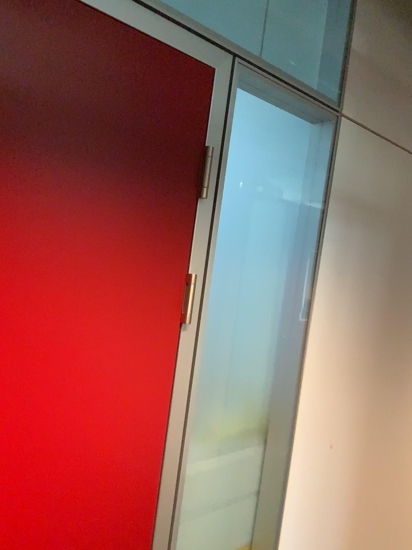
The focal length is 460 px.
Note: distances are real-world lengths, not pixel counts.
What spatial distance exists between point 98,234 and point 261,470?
1054 millimetres

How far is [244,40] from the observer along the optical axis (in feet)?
6.05

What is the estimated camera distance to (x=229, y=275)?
1319 millimetres

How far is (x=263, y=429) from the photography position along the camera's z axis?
155cm

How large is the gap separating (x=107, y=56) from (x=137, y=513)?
3.32 ft

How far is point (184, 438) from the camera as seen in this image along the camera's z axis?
1.16 metres

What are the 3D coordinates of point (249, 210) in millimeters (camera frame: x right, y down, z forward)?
(129, -173, 1355)

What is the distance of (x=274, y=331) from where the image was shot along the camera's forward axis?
5.06 feet

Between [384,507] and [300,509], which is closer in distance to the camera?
[300,509]

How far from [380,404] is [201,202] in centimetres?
127

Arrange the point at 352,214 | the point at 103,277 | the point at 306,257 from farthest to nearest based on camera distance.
the point at 352,214 > the point at 306,257 > the point at 103,277

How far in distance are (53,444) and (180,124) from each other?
731mm

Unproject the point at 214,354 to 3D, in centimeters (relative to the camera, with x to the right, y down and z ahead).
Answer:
(3, 25, 133)

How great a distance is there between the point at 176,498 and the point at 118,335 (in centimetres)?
49

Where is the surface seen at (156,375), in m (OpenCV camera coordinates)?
(-0.11, 0.25, 1.08)

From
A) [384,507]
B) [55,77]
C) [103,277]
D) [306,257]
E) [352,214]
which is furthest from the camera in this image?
[384,507]

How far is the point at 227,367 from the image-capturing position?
1.38 metres

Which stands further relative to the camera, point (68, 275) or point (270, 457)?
point (270, 457)

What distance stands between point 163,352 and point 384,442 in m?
1.31

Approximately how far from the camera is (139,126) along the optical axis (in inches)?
37.8

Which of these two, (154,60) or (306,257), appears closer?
(154,60)

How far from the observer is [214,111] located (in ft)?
3.56

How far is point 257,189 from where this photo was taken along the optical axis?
4.51 ft
